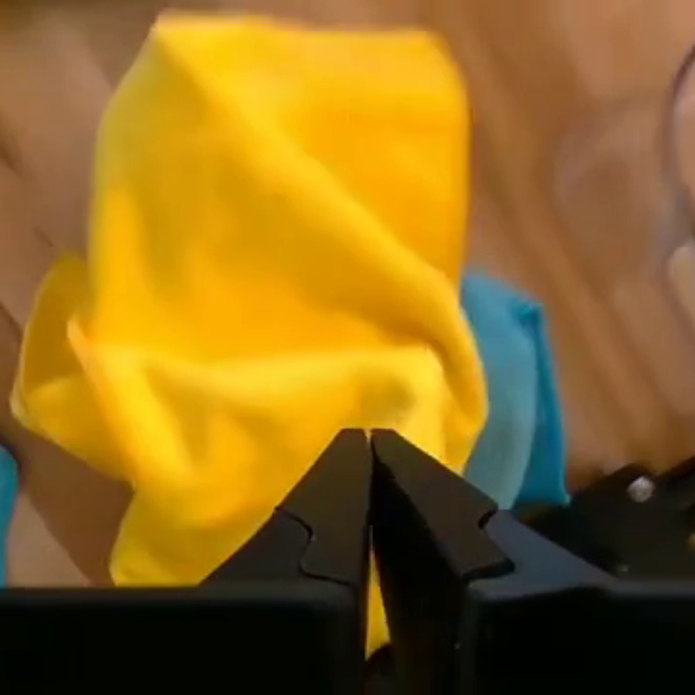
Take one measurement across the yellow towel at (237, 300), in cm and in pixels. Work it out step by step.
Real size ~ 14.1 cm
Edge pixels: (37, 300), (458, 300)
Apparent size = 458 - 37 = 421 px
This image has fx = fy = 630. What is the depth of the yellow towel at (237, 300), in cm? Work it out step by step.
Depth = focal length * real size / apparent size = 630 * 14.1 / 421 = 21.1 cm
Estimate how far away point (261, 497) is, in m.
0.191
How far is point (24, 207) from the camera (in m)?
0.252
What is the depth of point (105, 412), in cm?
18.8
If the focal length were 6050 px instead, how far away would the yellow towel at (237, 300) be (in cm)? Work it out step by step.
Depth = focal length * real size / apparent size = 6050 * 14.1 / 421 = 202.6 cm
